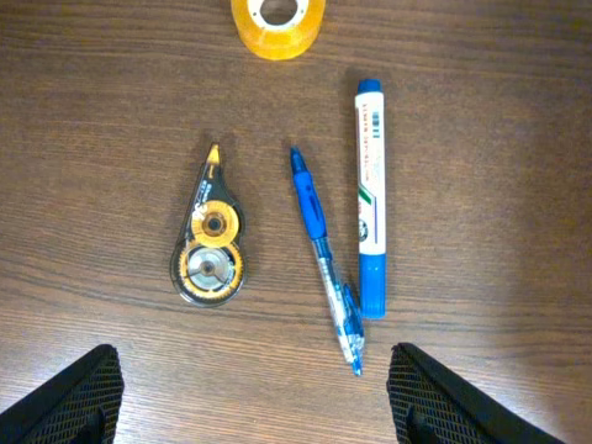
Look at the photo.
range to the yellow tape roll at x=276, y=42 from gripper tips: 0.198 metres
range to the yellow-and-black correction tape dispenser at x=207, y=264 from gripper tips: 0.155 metres
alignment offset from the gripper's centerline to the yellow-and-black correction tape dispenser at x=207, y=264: 0.031 metres left and 0.059 metres down
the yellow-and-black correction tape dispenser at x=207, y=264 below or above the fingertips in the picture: above
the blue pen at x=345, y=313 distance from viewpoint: 0.244 metres
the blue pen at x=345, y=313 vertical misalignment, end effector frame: 0.085 metres down
